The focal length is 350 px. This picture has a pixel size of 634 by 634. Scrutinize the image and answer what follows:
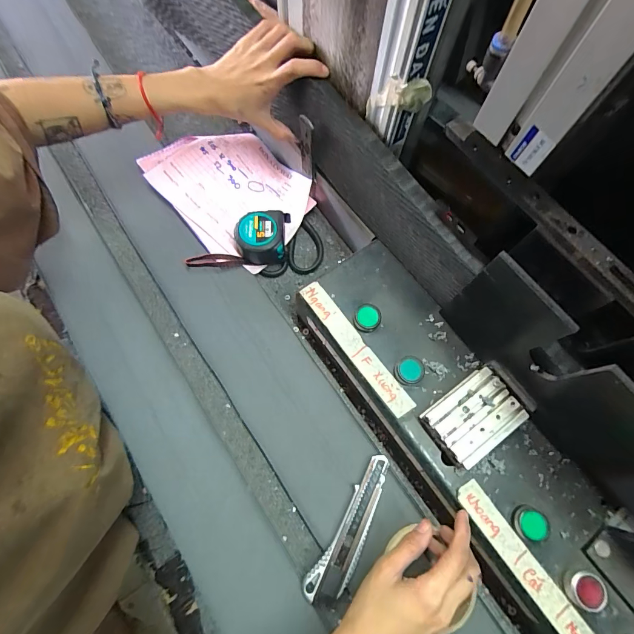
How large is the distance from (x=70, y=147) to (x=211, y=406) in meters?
0.458

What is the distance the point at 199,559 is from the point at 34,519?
0.645ft

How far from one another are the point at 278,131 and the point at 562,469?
484 mm

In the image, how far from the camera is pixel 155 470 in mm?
383

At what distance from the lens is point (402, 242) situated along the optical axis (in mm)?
384

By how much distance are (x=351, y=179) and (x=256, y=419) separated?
0.297 metres

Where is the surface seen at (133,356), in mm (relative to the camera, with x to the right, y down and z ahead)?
(-223, 47, 427)

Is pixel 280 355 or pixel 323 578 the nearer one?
pixel 323 578

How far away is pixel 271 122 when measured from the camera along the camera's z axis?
43.3 centimetres

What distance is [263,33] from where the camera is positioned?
0.388m

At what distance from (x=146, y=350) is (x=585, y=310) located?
447mm

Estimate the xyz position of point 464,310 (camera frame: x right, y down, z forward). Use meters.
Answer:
(0.157, -0.007, 0.375)

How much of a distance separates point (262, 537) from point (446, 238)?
34.7cm

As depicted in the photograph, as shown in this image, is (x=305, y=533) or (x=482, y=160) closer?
(x=482, y=160)

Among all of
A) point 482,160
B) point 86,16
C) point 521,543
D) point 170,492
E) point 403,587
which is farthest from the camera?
point 86,16

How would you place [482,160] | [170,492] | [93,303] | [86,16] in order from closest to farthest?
[482,160], [170,492], [93,303], [86,16]

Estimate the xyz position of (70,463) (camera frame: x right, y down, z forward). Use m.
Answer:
(-0.177, 0.105, 0.252)

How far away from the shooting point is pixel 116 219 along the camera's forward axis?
0.507 meters

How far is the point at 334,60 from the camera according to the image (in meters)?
0.363

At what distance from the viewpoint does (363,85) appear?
35.4 centimetres

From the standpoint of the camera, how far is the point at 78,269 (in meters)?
0.461

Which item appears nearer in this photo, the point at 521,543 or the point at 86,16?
the point at 521,543

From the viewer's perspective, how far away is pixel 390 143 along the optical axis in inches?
14.39
